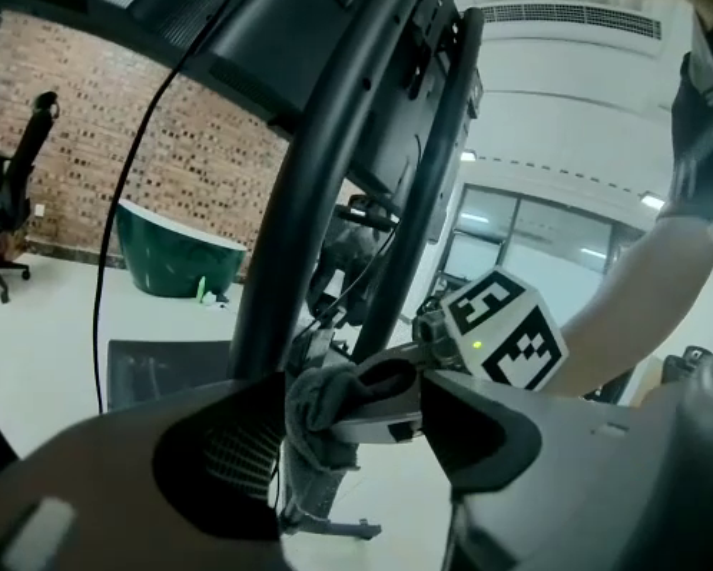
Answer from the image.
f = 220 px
Prompt: how far away is the spot at <394, 80> from the camera in this shot
Measure in meters. No need to be exact.
Response: 0.3 m.

Prompt: how far away is the spot at <245, 238> from the camera in this shot
Measure in meters. No need to be exact.
Response: 2.4 m.

Prompt: Which one is deeper in the image, the spot at <209, 274> or the spot at <391, 268>?
Response: The spot at <209, 274>.

Prompt: Looking at this photo, what's the depth of the spot at <221, 106> in meters? No need to be exact.
Response: 1.6 m.

